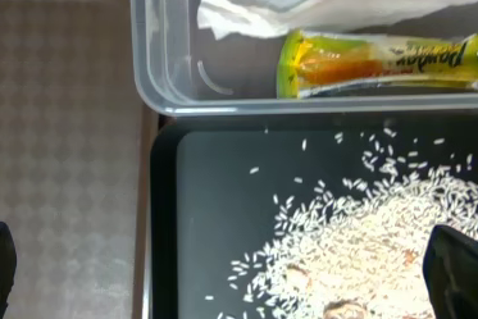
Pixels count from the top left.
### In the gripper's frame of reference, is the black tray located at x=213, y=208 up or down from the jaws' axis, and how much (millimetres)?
down: 111 millimetres

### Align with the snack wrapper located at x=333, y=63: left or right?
right

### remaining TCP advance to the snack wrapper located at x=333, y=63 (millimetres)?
about 180 millimetres

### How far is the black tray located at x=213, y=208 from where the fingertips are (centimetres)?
about 19 centimetres

